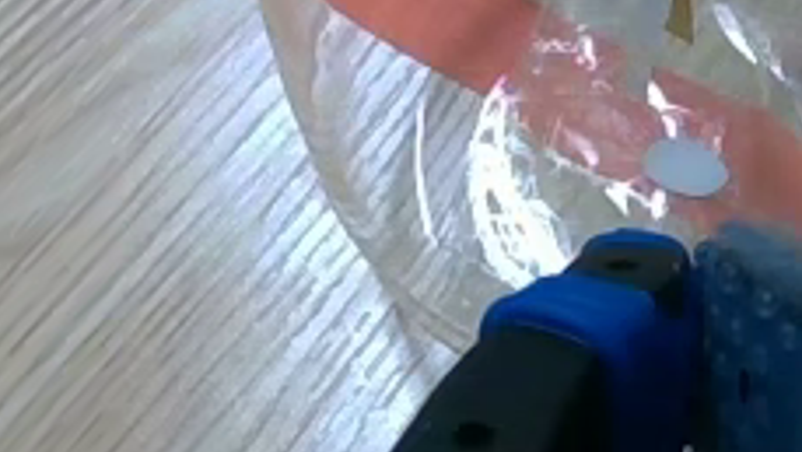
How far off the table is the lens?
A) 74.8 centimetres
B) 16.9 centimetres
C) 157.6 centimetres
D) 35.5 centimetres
B) 16.9 centimetres
